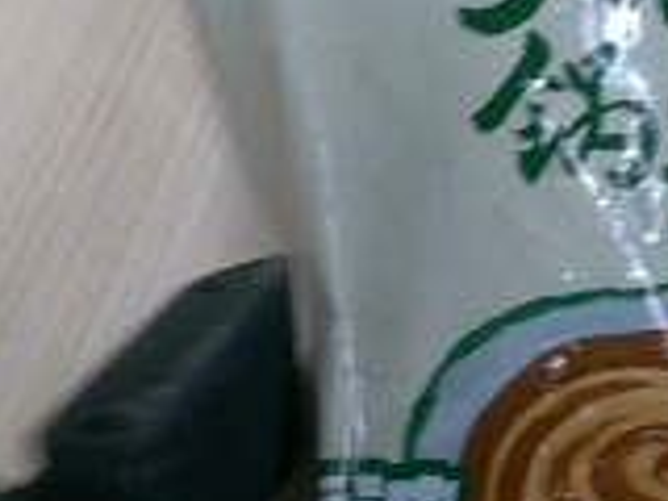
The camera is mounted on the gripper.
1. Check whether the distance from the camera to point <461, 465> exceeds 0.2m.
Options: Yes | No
No
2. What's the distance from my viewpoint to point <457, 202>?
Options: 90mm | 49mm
90mm
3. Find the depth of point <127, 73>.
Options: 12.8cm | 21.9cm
12.8cm
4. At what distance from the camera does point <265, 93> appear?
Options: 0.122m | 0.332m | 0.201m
0.122m
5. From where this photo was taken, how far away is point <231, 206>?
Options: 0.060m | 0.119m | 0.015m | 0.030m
0.119m
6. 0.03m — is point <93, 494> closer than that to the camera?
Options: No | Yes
No
